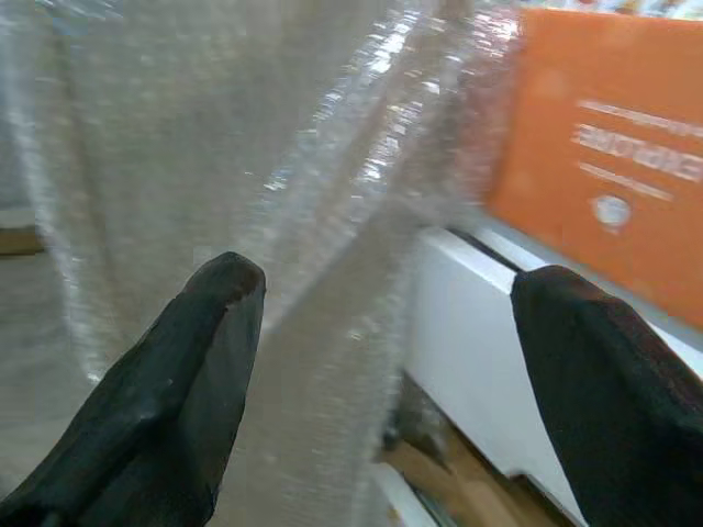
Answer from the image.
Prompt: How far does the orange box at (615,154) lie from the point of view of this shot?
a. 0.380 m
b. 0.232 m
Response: b

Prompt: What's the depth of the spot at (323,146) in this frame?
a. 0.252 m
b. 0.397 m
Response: a

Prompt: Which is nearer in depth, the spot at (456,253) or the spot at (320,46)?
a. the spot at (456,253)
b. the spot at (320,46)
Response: b

